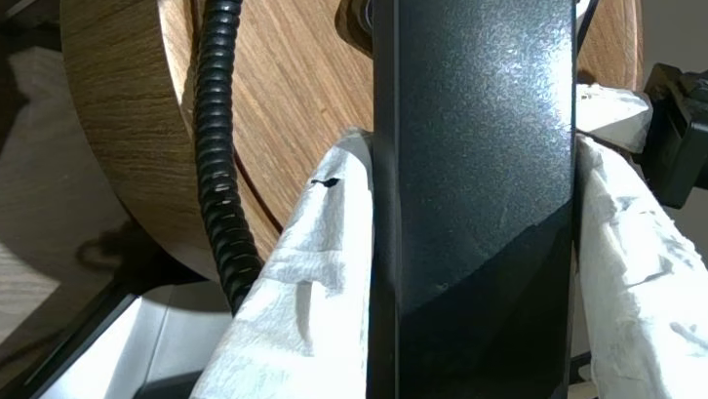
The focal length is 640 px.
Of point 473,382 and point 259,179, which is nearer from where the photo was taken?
point 473,382

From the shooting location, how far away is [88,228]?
0.82m

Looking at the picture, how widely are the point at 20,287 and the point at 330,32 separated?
0.62 metres

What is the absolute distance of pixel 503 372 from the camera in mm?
100

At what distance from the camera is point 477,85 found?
95 mm

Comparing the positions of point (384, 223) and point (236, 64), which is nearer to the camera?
point (384, 223)

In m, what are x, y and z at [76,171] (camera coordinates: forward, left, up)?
(0.808, 0.332, 0.035)

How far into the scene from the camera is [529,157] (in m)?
0.10

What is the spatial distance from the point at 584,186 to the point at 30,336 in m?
0.82

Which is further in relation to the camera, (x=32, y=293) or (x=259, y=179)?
(x=32, y=293)

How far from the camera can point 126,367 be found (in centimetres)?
58.7

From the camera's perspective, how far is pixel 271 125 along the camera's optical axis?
0.30 m

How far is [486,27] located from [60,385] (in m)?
0.56

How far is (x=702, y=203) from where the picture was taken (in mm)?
979

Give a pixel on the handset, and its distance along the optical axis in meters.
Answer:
[470,69], 0.095 meters

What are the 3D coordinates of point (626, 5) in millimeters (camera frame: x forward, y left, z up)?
(487, -220, 156)

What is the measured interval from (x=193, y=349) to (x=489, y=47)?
22.85 inches

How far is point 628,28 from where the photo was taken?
1.611 feet
